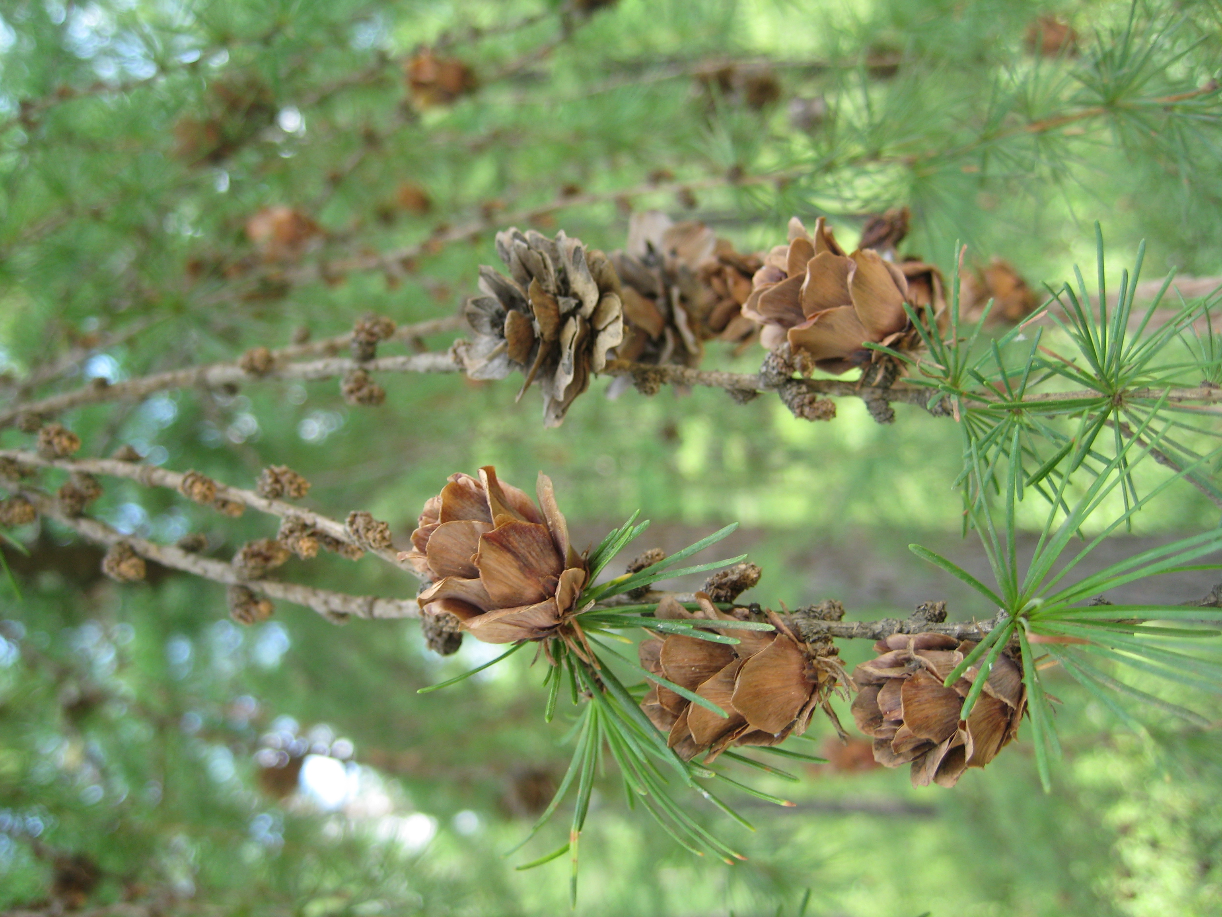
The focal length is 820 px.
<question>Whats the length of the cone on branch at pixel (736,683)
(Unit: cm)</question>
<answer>Estimated 2.5 centimeters.</answer>
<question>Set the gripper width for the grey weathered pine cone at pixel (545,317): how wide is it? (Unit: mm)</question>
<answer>It's about 23 millimeters across.</answer>
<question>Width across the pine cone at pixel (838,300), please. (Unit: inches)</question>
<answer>Around 0.9 inches, I'd say.</answer>
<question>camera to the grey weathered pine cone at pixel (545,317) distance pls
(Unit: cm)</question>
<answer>Approximately 11.5 centimeters.</answer>
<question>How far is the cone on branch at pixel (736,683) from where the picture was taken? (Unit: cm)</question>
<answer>It's roughly 9.6 centimeters from the lens.</answer>
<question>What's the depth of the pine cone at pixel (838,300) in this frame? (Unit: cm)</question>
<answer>Estimated at 11.4 centimeters.</answer>
